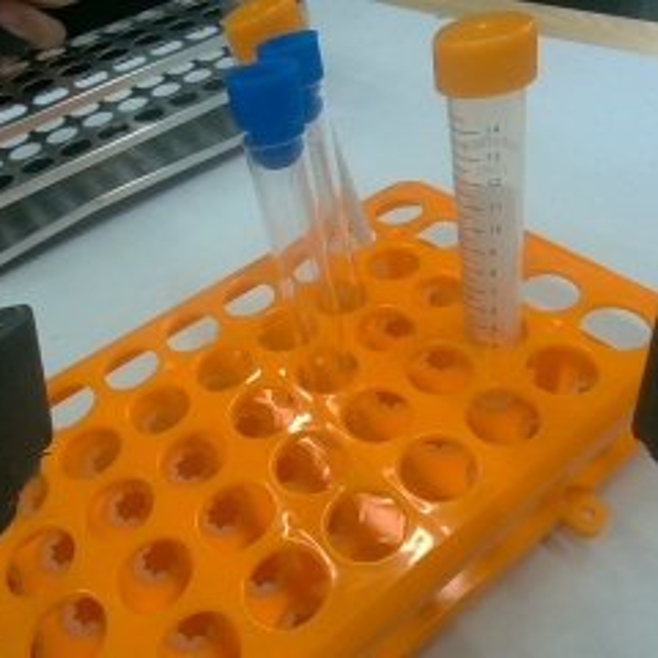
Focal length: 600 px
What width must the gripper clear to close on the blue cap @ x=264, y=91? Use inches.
approximately 0.6 inches
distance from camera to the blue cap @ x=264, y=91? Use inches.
approximately 4.8 inches
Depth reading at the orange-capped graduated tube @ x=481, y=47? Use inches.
approximately 4.6 inches
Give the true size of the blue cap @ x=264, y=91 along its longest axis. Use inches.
approximately 0.8 inches
